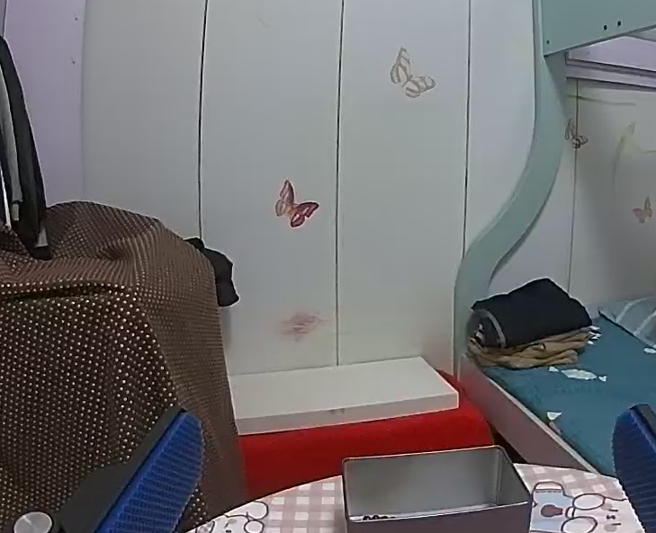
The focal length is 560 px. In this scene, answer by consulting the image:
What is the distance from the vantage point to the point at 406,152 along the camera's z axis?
65.03 inches

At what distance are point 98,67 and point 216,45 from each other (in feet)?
1.175

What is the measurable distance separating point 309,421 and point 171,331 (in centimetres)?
58.0

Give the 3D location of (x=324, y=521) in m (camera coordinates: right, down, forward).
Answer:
(-0.009, 0.237, 0.481)

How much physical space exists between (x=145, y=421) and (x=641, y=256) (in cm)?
178.1

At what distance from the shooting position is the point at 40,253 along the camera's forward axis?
133.2 centimetres

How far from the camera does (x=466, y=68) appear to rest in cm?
162.7

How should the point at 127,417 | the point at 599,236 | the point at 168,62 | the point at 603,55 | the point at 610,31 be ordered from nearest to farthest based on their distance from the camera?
the point at 127,417
the point at 610,31
the point at 168,62
the point at 603,55
the point at 599,236

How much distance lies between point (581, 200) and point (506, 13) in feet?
2.260

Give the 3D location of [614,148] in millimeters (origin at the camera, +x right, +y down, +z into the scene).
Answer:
(993, -419, 1738)

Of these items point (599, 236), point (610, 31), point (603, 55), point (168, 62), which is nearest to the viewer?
point (610, 31)

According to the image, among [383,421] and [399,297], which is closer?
[383,421]

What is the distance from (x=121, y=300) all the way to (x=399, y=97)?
1105mm

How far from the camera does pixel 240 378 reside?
65.20 inches

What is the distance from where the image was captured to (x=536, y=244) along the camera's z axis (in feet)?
5.775

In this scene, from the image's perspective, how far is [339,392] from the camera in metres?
1.544

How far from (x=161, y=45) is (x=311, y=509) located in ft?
4.570

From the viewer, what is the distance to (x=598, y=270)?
1818 mm

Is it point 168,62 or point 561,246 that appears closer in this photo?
point 168,62

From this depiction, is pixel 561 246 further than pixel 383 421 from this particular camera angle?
Yes

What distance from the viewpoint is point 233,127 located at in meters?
1.563

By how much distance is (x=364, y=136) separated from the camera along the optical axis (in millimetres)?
1627

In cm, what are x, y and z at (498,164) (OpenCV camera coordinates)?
(53.8, -33.0, 170.0)
